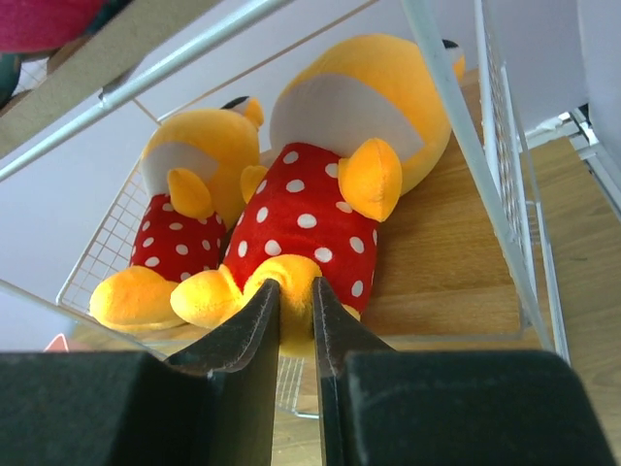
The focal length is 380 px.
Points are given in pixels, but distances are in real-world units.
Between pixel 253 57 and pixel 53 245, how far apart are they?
1.891ft

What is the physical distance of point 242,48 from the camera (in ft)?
1.473

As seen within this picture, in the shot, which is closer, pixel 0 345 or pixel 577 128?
pixel 577 128

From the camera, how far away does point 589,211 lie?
1.352 feet

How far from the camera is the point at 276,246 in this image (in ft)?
0.522

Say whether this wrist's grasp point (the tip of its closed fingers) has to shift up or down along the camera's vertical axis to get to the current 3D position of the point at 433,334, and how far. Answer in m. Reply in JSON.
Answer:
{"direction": "down", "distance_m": 0.025}

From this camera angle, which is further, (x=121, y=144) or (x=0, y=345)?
(x=0, y=345)

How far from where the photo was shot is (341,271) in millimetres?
157

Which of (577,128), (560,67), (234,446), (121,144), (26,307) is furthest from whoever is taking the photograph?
(26,307)

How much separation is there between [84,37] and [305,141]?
111 millimetres

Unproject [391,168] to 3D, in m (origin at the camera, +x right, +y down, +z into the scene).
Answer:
(0.033, -0.028, 0.162)

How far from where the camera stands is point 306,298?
13.5 centimetres

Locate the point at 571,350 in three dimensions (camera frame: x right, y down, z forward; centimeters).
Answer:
(24.1, 10.8, 35.2)

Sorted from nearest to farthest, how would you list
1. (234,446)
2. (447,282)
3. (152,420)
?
(152,420), (234,446), (447,282)

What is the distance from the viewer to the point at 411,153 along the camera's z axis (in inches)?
7.04

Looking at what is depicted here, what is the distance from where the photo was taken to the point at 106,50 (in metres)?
0.082

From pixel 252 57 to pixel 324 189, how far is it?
1.169ft

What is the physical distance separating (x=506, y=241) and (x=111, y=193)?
65.6 cm

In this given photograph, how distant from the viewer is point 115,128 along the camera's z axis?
1.743ft

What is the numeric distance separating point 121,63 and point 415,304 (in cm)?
15.4

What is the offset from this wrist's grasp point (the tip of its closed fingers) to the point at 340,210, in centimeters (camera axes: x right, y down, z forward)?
(1.8, -3.0, 1.7)

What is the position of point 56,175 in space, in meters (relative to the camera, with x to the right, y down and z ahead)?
(-0.409, -0.095, 0.601)

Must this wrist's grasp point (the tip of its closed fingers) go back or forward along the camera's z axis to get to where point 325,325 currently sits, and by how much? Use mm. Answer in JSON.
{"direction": "back", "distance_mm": 54}

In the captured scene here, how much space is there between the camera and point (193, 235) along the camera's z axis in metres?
0.259

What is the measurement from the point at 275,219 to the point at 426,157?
80 mm

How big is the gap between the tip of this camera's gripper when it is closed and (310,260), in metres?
0.011

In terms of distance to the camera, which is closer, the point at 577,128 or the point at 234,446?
the point at 234,446
